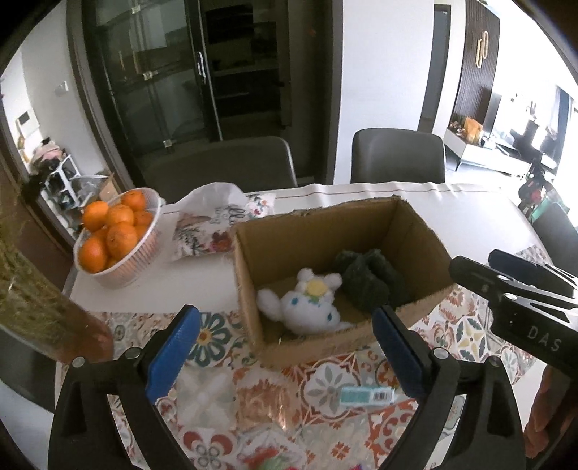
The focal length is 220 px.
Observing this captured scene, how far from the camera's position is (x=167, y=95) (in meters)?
0.987

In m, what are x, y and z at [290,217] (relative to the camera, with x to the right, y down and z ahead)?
(0.005, -0.034, 0.262)

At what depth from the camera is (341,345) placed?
0.756ft

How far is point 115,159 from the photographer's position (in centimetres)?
113.4

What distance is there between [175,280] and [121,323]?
0.150 meters

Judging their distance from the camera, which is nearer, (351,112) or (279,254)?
(279,254)

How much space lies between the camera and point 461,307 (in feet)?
1.041

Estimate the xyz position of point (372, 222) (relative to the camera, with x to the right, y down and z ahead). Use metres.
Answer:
(0.124, -0.033, 0.303)

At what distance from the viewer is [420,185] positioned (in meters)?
0.541

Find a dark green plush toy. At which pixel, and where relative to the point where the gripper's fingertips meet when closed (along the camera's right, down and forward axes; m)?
(369, 278), offset (0.113, 0.010, 0.155)

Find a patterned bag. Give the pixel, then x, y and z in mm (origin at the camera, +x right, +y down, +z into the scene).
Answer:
[213, 224], at (-133, -39, 389)

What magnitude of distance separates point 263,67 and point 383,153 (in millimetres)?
1575

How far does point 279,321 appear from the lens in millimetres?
319

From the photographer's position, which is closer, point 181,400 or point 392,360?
point 392,360

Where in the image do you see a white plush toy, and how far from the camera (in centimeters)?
[307,307], 27.5 centimeters

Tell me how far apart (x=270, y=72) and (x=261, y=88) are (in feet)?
0.579

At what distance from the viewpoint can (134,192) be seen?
440mm

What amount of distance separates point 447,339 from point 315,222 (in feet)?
1.018

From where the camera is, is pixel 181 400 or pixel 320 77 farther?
pixel 320 77

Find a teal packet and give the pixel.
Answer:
(367, 396)

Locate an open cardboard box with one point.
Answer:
(318,347)

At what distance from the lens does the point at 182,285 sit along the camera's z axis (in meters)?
0.380
